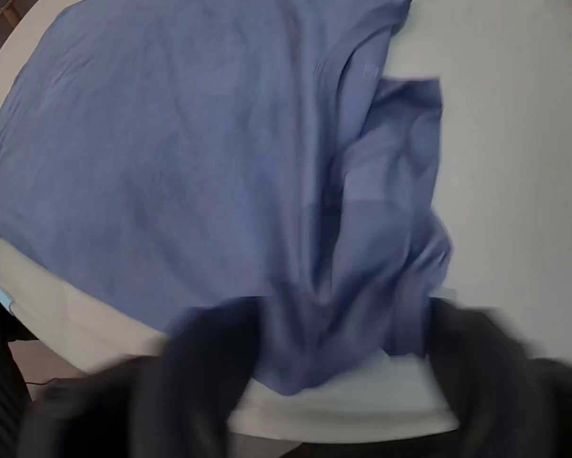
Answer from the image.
Input: Between the spot at (147,94) and the spot at (233,216), which is further from where the shot was taken? Reply in plain English.
Output: Out of the spot at (233,216) and the spot at (147,94), the one further from the camera is the spot at (147,94).
Input: Using depth, how far is the spot at (147,94) from the spot at (176,232), in cm? Reply in plain English.
Output: As the crow flies, the spot at (147,94) to the spot at (176,232) is 16.7 cm.
Input: Which sits further from the lens, the spot at (176,232) or the spot at (447,92)? Reply in plain English.
Output: Of the two, the spot at (447,92) and the spot at (176,232), the farther is the spot at (176,232).
